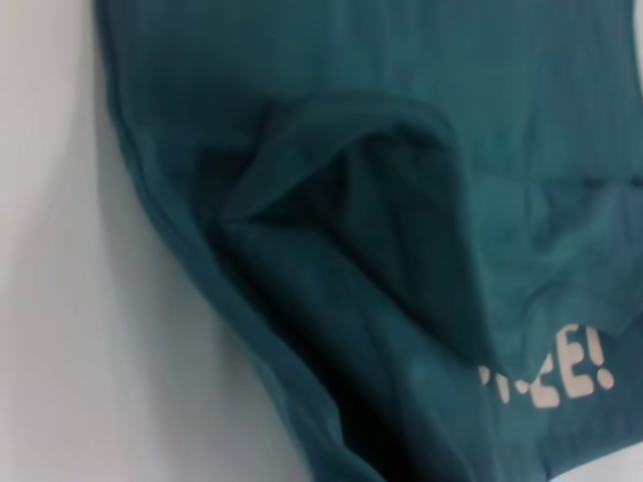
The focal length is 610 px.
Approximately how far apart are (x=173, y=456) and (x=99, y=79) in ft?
0.40

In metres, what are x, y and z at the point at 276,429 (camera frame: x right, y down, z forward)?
(-0.014, 0.067, 0.224)

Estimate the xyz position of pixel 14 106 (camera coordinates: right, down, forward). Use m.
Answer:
(-0.084, -0.039, 0.173)

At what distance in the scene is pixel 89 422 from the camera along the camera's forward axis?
0.18m

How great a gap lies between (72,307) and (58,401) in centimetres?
2.6

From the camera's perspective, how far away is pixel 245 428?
0.21m

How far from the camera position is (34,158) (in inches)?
6.89

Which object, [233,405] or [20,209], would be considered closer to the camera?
[20,209]

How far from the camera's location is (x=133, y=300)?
190mm

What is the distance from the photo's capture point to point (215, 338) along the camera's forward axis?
0.688 feet

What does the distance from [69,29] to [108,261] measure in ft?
0.23

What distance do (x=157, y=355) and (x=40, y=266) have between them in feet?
0.15

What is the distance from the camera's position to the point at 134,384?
0.616 ft

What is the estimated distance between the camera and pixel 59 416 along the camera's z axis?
0.564ft

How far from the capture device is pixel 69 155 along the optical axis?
182 millimetres

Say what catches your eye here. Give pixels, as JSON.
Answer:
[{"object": "white lettering", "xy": [564, 371]}]

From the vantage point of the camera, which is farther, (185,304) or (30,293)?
(185,304)

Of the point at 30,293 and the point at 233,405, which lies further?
the point at 233,405
